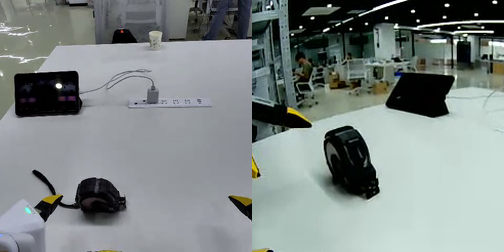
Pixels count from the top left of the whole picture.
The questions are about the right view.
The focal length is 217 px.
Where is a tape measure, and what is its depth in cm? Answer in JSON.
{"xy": [352, 157], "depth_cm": 28.7}
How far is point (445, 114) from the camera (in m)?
0.650
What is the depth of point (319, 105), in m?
3.774
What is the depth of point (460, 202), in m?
0.277
